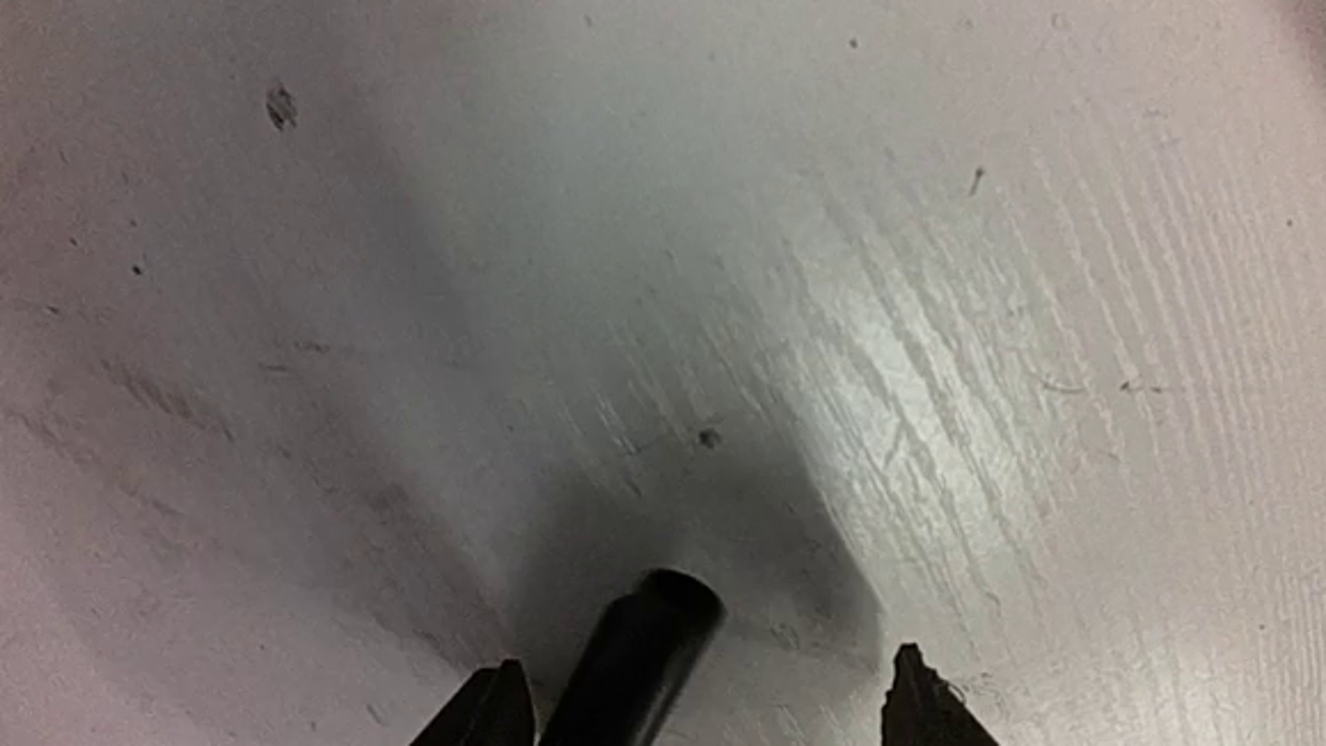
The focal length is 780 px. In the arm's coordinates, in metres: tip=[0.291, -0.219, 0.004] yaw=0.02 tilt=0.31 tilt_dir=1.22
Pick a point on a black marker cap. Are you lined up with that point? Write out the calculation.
Black marker cap: at (626, 705)
Where the gripper would land: (713, 690)
Offset right in the picture ≈ -0.012 m
Offset up in the picture ≈ 0.002 m
Picture right, in the arm's axes = (cos(yaw), sin(yaw)) = (cos(0.02), sin(0.02)) = (1.000, 0.020)
Picture up, in the arm's axes = (-sin(yaw), cos(yaw)) = (-0.020, 1.000)
Move = offset right * picture right + offset up * picture up = -0.012 * (1.000, 0.020) + 0.002 * (-0.020, 1.000) = (-0.012, 0.002) m
New position = tip + move = (0.291, -0.219) + (-0.012, 0.002) = (0.279, -0.217) m
Distance to move = sqrt((-0.012)^2 + 0.002^2) = 0.012 m
Lined up (within 0.02 m)? 0.012 < 0.02, so yes
